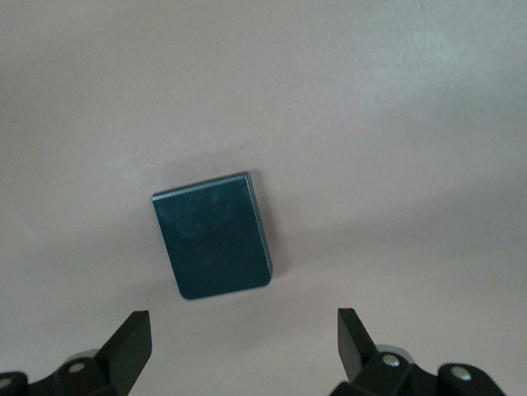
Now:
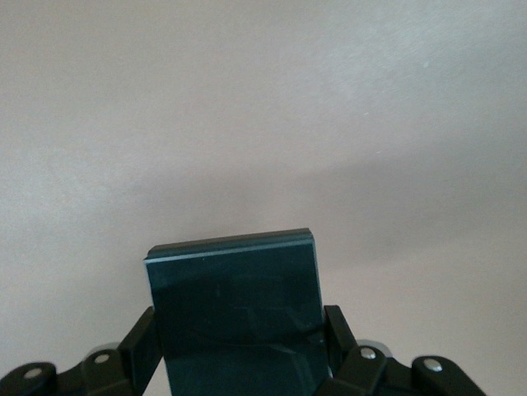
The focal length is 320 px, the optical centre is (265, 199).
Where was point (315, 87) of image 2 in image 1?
out of view
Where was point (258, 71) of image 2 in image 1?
out of view
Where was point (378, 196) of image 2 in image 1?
[497, 70]
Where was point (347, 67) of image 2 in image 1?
out of view
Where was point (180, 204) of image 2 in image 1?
[242, 78]
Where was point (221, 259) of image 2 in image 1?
moved
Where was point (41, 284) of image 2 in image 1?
[73, 179]
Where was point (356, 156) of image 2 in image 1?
[471, 14]
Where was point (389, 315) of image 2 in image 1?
[502, 237]
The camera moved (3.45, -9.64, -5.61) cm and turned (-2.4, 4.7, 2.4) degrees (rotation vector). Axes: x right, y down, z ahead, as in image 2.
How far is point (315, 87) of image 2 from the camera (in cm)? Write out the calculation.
In image 1: out of view, so can't triangulate
Depth: about 25.3 cm
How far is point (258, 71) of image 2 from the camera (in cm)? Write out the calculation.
In image 1: out of view, so can't triangulate
Depth: about 25.1 cm
